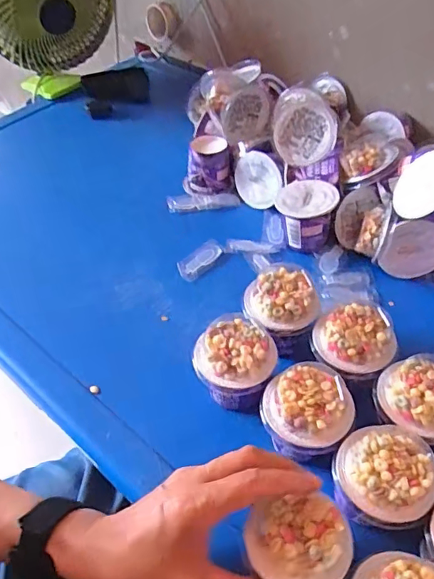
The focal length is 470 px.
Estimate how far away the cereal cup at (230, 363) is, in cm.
41.8
